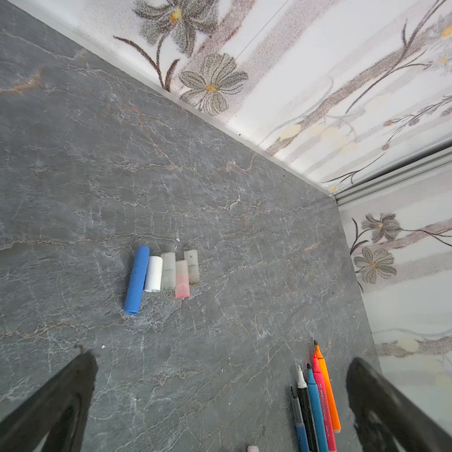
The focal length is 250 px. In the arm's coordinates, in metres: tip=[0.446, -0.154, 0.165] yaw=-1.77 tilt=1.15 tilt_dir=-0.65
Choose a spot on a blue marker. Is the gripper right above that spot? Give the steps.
Blue marker: pixel (135, 287)
Spot straight below the gripper: (76, 371)
Offset right in the image ~ 0.029 m
Offset up in the image ~ 0.060 m
Image right, in the arm's axes = (cos(yaw), sin(yaw)) = (cos(-1.77), sin(-1.77)) = (-0.198, -0.980)
Image up, in the arm's axes = (-sin(yaw), cos(yaw)) = (0.980, -0.198)
Move = offset right * image right + offset up * image up = 0.029 * (-0.198, -0.980) + 0.060 * (0.980, -0.198) = (0.053, -0.040) m
Target = tip + move = (0.446, -0.154) + (0.053, -0.040) = (0.499, -0.194) m
Distance to move = sqrt(0.053**2 + (-0.040)**2) = 0.066 m
Lined up (within 0.02 m)? 0.066 >= 0.02, so no
